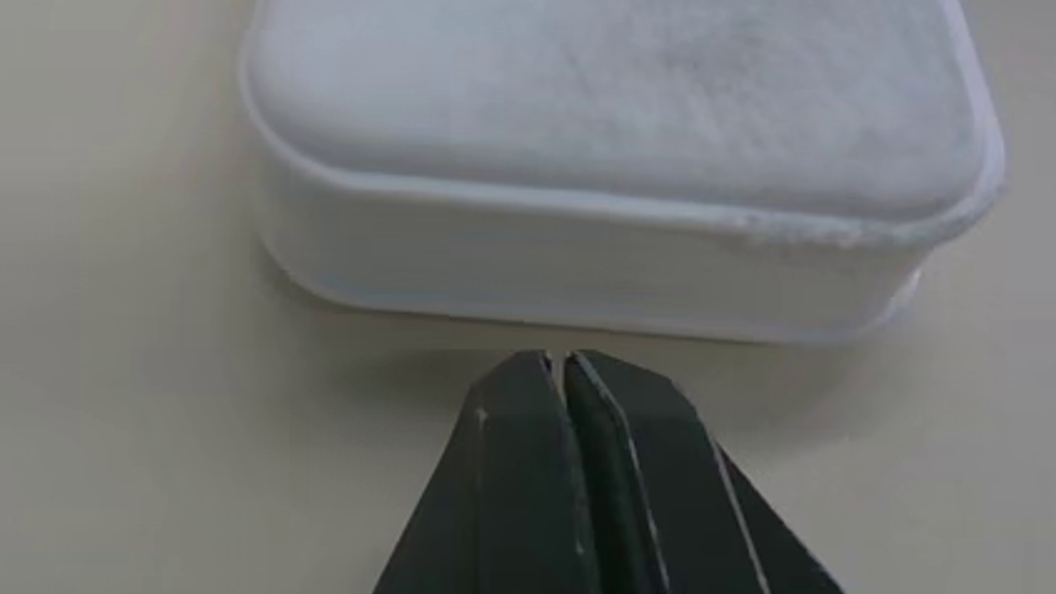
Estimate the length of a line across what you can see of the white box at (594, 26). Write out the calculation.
Physical size ≈ 7.6 cm
Endpoints: (253, 26), (964, 26)
Size in the image = 964 − 253 = 711 px
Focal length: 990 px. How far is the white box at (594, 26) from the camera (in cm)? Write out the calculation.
Depth = focal length × physical size ÷ size in the image = 990 × 7.6 ÷ 711 = 10.6 cm
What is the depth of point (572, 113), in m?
0.096
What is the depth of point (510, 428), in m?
0.073
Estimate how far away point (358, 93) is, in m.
0.096
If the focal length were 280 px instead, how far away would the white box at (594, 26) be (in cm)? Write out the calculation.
Depth = focal length × physical size ÷ size in the image = 280 × 7.6 ÷ 711 = 3.0 cm
